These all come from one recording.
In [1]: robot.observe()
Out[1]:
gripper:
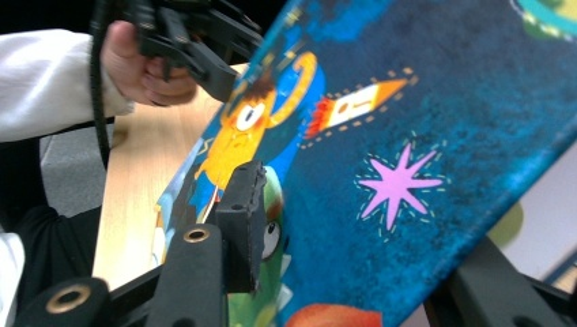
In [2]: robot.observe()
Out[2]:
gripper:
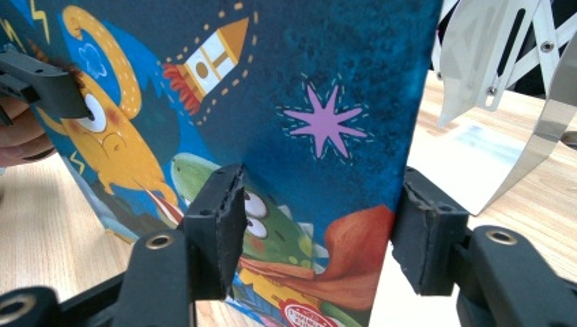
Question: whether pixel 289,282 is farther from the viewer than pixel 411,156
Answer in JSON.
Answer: {"answer": false}

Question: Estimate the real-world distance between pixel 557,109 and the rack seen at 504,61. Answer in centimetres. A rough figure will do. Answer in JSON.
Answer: {"answer_cm": 11}

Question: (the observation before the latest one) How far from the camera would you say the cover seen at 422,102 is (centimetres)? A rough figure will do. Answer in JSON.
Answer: {"answer_cm": 7}

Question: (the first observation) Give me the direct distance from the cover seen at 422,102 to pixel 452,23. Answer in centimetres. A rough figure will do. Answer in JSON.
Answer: {"answer_cm": 2}

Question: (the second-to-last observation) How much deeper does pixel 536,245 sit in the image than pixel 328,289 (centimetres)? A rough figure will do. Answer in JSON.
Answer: {"answer_cm": 15}

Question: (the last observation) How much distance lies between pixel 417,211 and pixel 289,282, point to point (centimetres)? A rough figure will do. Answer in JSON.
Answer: {"answer_cm": 7}

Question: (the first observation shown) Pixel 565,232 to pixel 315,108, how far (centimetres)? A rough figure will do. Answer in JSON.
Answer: {"answer_cm": 25}

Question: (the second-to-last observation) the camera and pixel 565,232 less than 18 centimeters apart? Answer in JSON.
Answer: {"answer": false}

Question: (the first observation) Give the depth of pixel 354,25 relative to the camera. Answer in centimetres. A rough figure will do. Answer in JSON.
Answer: {"answer_cm": 11}

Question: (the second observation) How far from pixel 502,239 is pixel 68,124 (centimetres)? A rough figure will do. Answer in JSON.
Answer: {"answer_cm": 21}

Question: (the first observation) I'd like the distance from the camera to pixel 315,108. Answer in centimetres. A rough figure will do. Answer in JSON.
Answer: {"answer_cm": 11}

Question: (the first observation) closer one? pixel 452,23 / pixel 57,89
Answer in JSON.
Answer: {"answer": "pixel 452,23"}

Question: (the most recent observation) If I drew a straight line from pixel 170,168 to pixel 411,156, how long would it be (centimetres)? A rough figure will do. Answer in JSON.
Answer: {"answer_cm": 25}

